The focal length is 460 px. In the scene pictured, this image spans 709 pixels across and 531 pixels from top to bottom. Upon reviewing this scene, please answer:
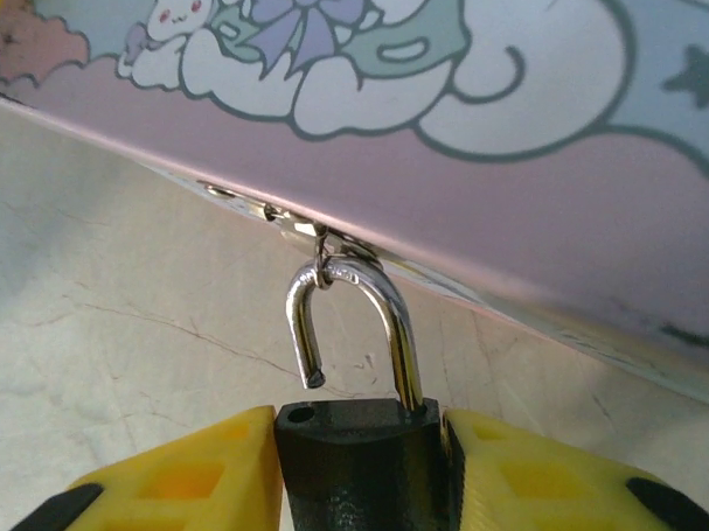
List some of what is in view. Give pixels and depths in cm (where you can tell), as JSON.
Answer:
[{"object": "small padlock", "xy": [361, 476], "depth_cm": 7.5}, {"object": "silver shackle", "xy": [390, 300], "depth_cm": 7.6}, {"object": "metal hasp", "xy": [293, 226]}]

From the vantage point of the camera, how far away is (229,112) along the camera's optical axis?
0.064 metres

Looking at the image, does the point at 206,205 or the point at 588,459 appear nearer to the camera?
the point at 588,459

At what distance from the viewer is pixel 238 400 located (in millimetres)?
138

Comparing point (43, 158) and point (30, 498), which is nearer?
point (30, 498)

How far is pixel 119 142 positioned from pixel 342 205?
0.043 meters

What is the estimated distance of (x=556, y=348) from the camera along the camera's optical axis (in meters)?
0.104

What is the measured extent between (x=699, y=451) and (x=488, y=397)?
0.041 meters

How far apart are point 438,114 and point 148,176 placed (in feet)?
0.531

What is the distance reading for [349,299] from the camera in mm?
130

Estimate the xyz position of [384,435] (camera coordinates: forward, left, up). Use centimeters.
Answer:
(7.5, -0.5, -2.8)

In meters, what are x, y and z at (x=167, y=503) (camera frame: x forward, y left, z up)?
(0.060, 0.025, -0.032)

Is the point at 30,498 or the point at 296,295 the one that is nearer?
the point at 296,295

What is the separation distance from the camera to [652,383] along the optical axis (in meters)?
0.095

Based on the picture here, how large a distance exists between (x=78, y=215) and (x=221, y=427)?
159mm

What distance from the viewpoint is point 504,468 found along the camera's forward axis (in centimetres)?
6.8

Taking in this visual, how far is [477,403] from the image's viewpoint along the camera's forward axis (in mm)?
109

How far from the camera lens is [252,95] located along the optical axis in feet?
0.208
